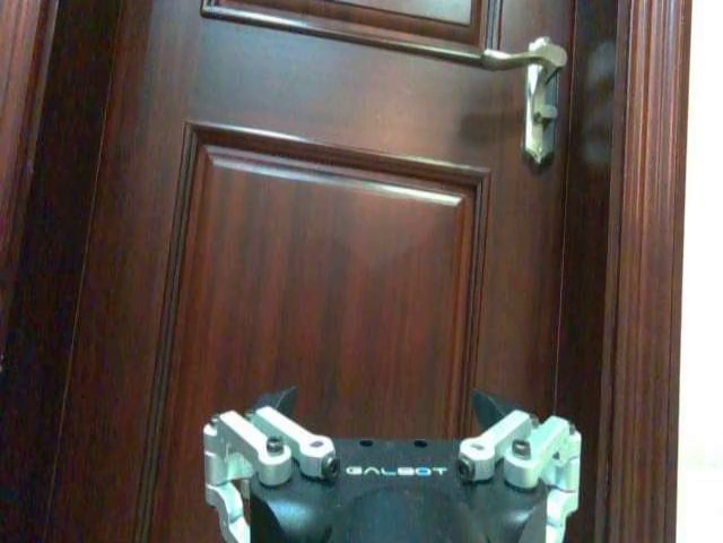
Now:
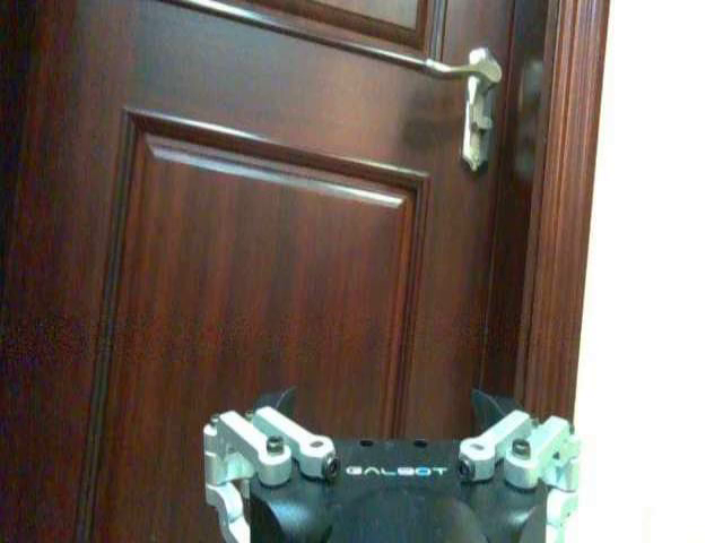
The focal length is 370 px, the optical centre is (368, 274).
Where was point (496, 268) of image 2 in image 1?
[568, 265]
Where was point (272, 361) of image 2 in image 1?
[328, 368]
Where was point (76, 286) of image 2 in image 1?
[140, 293]
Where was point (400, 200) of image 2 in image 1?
[459, 198]
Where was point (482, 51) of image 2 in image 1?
[543, 39]
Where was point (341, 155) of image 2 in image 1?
[396, 154]
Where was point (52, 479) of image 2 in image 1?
[114, 485]
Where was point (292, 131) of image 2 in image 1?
[346, 134]
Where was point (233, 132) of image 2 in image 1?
[288, 138]
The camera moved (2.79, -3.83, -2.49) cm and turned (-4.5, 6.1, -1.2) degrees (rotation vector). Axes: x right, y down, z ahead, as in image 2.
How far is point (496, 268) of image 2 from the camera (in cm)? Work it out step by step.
Match in image 1: (568, 265)
Lens distortion: small
With the camera's turn undone = (568, 265) rotated by (4.5, -6.1, 1.2) degrees = (521, 241)
Disparity in y = 241 − 268 = -27 px
Pixels from centre = 241 − 274 = -33 px
Depth = (focal length × move down − pixels from centre × move ahead) / disparity = (370 × (-3.83) − (-33) × (-2.49)) / (-27) = (-1417.1 − 82.17) / (-27) = -1499.27 / (-27) = 55.5 cm
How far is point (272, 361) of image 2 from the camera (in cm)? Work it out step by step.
Match in image 1: (328, 368)
Lens distortion: small, but non-square pixels can throw off triangulation
Depth by eye ≈ 53.9 cm
